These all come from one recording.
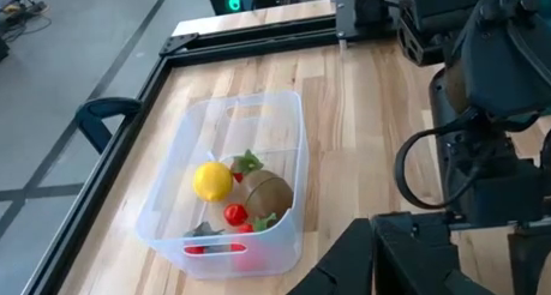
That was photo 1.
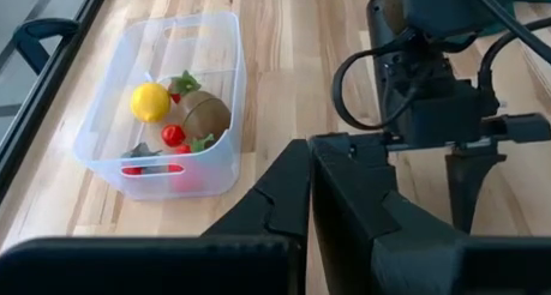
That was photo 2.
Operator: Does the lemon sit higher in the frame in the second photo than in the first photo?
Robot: yes
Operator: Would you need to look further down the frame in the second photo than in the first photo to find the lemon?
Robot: no
